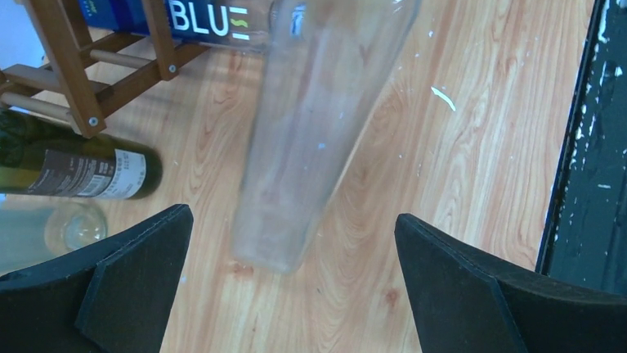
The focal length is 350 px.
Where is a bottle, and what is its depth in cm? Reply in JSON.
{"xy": [11, 153], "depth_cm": 28.4}
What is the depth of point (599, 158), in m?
0.312
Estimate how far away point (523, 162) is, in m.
0.332
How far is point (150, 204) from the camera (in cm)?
46.1
